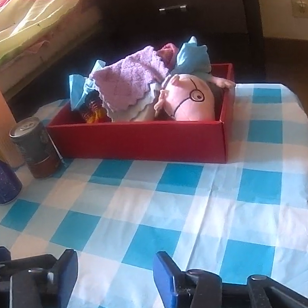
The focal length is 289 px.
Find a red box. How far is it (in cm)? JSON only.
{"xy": [144, 144], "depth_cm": 41.0}
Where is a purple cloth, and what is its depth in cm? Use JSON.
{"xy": [128, 81], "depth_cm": 42.2}
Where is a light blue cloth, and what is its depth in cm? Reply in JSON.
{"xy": [192, 55], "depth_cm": 37.5}
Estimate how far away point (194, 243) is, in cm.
31.0
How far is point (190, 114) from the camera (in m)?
0.357
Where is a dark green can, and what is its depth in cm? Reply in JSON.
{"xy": [35, 148], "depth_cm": 43.6}
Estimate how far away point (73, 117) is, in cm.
51.5
